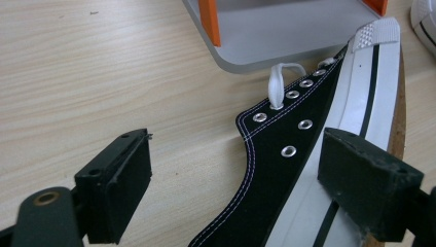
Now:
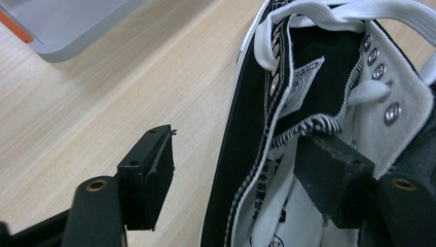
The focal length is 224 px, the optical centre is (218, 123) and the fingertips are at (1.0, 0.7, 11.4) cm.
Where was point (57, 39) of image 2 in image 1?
[238, 54]
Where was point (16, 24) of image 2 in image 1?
[217, 27]
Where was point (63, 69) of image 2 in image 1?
[231, 80]
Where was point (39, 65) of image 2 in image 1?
[213, 66]
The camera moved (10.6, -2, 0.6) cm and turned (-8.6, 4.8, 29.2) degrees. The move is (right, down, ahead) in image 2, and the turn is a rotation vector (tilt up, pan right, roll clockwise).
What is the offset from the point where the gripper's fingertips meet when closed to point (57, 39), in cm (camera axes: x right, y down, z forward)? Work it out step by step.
Match in image 1: (238, 54)
Lens distortion: small
With the camera's turn undone = (238, 54) rotated by (8.6, -4.8, -29.2) degrees = (173, 20)
Parallax in x = 173 - 57 = 116 px
Pixels from centre = 173 - 218 = -45 px
Depth = (focal length * move right - pixels from centre * move ahead) / parallax = (224 * 10.6 - (-45) * 0.6) / 116 = (2374.4 - (-27)) / 116 = 2401.4 / 116 = 20.7 cm
Right of the camera ≈ -15.1 cm
Down from the camera ≈ -7.9 cm
From the fingertips = (right, down, depth) - fingertips = (-15.1, -7.9, 20.7) - (1.0, 0.7, 11.4) = (-16.1, -8.6, 9.3) cm
Would closing now pinch that exact spot? no
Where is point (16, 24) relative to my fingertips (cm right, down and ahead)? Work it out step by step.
Match in image 1: (217, 27)
Lens distortion: small
With the camera's turn undone = (217, 27) rotated by (8.6, -4.8, -29.2) degrees = (138, 3)
Parallax in x = 138 - 16 = 122 px
Pixels from centre = 138 - 218 = -80 px
Depth = (focal length * move right - pixels from centre * move ahead) / parallax = (224 * 10.6 - (-80) * 0.6) / 122 = (2374.4 - (-48)) / 122 = 2422.4 / 122 = 19.9 cm
Right of the camera ≈ -18.0 cm
Down from the camera ≈ -8.9 cm
From the fingertips = (right, down, depth) - fingertips = (-18.0, -8.9, 19.9) - (1.0, 0.7, 11.4) = (-19.0, -9.6, 8.5) cm
Would closing now pinch that exact spot? no
